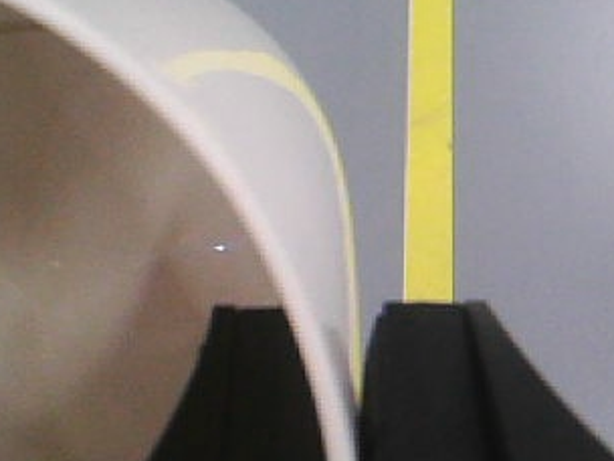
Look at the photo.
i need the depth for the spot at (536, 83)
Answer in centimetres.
120.0 cm
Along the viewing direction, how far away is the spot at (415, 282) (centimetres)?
113.6 cm
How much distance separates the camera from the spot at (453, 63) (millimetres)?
1226 mm
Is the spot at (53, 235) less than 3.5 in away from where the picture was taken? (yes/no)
no
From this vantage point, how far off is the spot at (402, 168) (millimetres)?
1182 mm
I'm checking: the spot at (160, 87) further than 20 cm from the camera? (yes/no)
no
